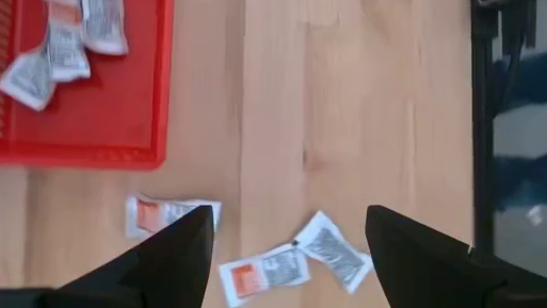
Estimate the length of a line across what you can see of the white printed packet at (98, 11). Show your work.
Physical span: about 2.5 cm
Opposite edges: (83, 13), (123, 9)
Span in pixels = sqrt((123 - 83)^2 + (13 - 9)^2) = 40 px
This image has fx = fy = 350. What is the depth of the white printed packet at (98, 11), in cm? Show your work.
Distance from the camera = focal length * physical span / span in pixels = 350 * 2.5 / 40 = 21.9 cm
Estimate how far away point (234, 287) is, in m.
0.246
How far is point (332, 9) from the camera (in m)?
0.271
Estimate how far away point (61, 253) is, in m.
0.222
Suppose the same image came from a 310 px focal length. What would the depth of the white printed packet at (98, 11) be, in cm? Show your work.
Distance from the camera = focal length * physical span / span in pixels = 310 * 2.5 / 40 = 19.4 cm
